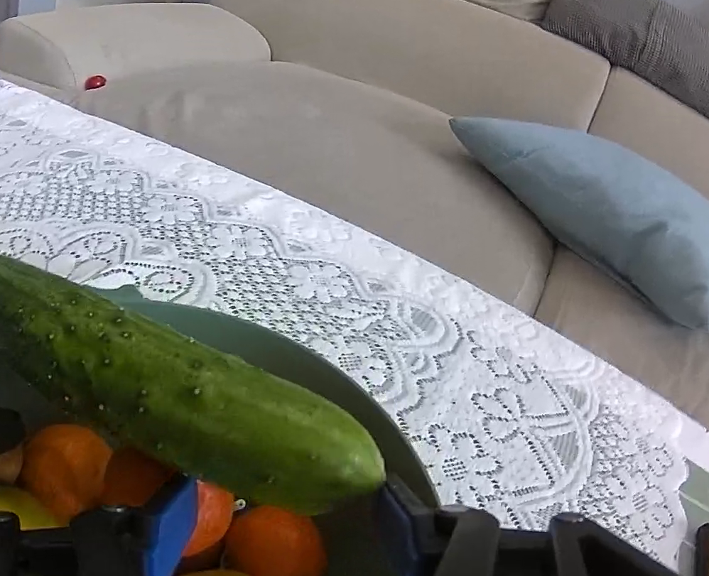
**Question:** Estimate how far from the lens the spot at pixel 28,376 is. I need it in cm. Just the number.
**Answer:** 14.1

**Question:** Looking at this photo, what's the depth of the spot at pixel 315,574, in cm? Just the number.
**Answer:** 17.9

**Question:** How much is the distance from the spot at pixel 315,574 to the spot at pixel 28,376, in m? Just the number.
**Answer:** 0.126

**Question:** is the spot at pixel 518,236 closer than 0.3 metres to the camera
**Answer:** nope

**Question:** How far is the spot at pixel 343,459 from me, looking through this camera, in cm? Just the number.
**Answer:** 11.9

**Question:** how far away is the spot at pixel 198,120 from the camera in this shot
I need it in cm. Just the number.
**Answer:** 65.7

